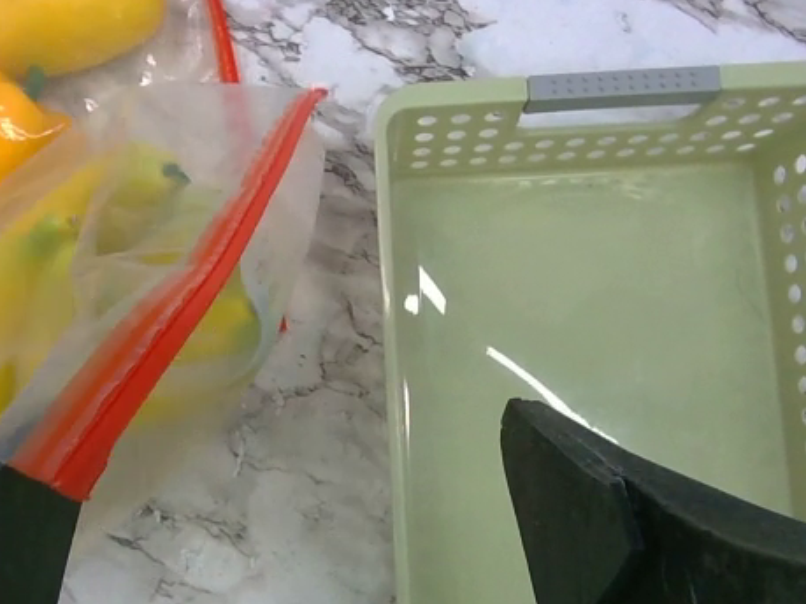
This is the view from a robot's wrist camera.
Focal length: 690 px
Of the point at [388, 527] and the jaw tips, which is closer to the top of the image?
The jaw tips.

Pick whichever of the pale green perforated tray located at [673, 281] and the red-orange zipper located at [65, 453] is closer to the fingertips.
The red-orange zipper.

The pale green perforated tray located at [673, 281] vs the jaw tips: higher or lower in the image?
Higher.

